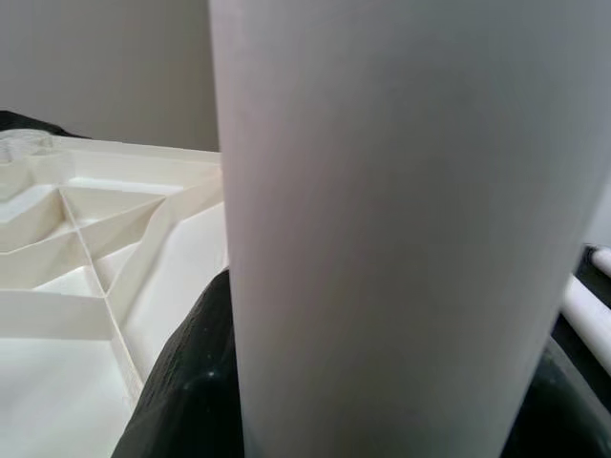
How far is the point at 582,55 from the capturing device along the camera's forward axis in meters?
0.041

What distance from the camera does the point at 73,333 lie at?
8.40 inches

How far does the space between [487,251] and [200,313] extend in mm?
47

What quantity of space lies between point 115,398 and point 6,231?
0.191 metres

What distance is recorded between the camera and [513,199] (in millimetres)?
45

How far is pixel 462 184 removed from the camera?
1.73 inches

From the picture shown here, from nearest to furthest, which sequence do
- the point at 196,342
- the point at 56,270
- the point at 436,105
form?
the point at 436,105
the point at 196,342
the point at 56,270

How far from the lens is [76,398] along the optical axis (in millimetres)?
180

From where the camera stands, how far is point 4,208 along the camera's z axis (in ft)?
1.037

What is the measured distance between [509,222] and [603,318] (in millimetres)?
356

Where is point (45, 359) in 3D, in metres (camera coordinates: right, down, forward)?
(-0.134, 0.069, 0.199)

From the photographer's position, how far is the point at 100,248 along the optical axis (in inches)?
11.72

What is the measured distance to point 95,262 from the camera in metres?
0.284

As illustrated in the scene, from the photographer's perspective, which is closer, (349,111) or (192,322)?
(349,111)

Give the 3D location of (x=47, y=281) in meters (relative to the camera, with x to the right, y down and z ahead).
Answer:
(-0.172, 0.037, 0.256)

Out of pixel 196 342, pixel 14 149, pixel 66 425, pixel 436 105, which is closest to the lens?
pixel 436 105

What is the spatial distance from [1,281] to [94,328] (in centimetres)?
7.9

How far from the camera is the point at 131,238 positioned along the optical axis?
32.3cm

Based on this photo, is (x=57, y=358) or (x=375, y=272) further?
(x=57, y=358)

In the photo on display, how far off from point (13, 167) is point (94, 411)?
13.10 inches

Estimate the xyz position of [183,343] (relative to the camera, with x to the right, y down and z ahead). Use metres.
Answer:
(-0.020, 0.019, 0.062)

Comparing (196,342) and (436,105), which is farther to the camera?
(196,342)

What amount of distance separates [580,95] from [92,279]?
288 millimetres
